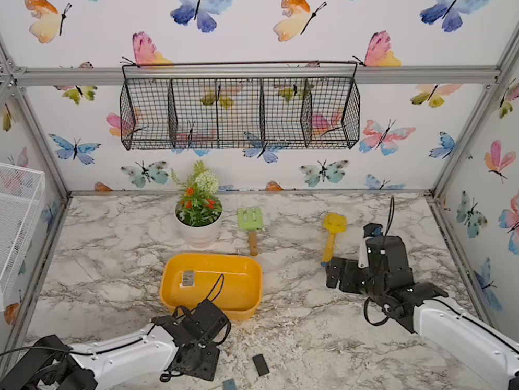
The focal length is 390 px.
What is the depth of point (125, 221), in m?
1.168
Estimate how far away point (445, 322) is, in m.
0.571
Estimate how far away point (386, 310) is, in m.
0.658
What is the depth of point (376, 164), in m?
1.177
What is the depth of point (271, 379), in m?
0.875
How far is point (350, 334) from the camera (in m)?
0.940
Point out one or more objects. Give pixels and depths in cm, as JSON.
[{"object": "black eraser", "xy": [258, 359], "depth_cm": 89.3}, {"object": "green toy rake", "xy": [252, 220], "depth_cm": 116.5}]
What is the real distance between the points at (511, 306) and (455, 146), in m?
0.461
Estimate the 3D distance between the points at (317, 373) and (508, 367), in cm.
46.5
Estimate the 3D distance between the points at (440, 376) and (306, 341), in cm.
30.1
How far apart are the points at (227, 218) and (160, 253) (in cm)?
22.9
